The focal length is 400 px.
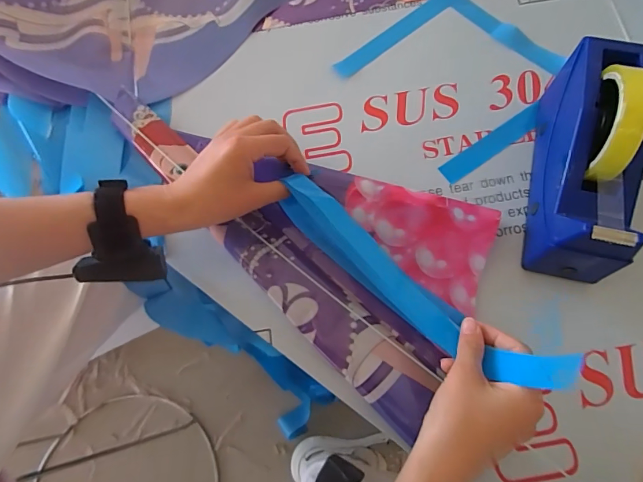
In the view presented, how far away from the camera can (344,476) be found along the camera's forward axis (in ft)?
0.884

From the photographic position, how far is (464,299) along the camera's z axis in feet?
1.220

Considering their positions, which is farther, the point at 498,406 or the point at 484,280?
the point at 484,280

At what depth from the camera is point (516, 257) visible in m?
0.385

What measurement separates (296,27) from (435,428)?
47.5 centimetres

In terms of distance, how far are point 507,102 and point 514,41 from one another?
88 millimetres

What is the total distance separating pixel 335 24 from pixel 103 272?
0.388 meters

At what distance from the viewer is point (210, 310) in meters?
0.570

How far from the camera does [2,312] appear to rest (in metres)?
0.411

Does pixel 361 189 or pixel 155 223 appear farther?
pixel 361 189

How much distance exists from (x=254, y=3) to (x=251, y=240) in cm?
32.3

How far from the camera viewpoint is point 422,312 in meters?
0.352

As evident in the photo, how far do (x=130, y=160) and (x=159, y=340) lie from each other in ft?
1.661

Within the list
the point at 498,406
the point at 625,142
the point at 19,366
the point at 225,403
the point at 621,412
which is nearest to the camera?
the point at 498,406

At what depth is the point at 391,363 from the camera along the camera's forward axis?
0.348 meters

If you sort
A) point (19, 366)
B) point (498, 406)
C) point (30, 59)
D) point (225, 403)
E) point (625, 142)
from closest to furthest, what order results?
point (498, 406) → point (625, 142) → point (19, 366) → point (30, 59) → point (225, 403)

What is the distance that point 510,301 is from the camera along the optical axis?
37.7 cm

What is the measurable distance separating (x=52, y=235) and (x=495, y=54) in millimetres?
487

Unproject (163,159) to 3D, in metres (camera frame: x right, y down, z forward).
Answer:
(-0.166, -0.087, 0.441)

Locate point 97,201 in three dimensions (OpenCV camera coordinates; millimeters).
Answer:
(-177, -31, 334)

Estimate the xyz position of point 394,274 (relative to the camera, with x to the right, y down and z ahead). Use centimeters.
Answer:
(6.8, 3.1, 36.3)

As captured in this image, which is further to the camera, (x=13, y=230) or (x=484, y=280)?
(x=484, y=280)

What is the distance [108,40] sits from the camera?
1.690ft
